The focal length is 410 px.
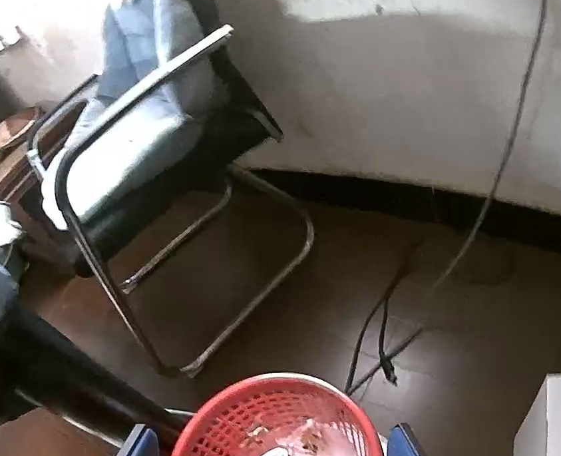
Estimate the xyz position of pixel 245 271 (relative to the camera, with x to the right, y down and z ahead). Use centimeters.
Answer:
(-9.6, 12.1, 113.1)

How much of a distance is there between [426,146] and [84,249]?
2.392 ft

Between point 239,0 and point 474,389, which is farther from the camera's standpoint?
point 239,0

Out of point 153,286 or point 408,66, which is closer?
point 408,66

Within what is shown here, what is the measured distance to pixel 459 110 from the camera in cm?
76.2

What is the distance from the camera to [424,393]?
2.375ft

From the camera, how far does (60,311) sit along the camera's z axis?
4.417 feet

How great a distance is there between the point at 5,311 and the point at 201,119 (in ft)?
1.807

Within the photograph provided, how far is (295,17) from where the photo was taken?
800mm

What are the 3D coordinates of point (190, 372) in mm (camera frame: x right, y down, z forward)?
(-216, 338, 916)

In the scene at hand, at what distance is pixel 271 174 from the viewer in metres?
1.243

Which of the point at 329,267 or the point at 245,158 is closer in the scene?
the point at 329,267

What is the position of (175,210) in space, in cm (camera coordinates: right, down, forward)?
(-38.2, -7.2, 147.5)

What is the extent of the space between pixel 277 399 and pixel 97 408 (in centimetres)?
18.3

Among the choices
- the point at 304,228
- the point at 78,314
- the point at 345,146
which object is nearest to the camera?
the point at 345,146

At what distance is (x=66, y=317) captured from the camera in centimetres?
130.7

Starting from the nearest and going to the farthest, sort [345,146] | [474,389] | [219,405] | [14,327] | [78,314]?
1. [14,327]
2. [219,405]
3. [474,389]
4. [345,146]
5. [78,314]

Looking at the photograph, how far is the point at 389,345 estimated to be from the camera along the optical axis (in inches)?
32.54

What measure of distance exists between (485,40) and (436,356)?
0.630 meters

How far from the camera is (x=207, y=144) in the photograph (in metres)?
0.760

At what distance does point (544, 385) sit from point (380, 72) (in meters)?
0.658

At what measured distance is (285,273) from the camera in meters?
1.040

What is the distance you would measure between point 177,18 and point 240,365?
2.474 feet
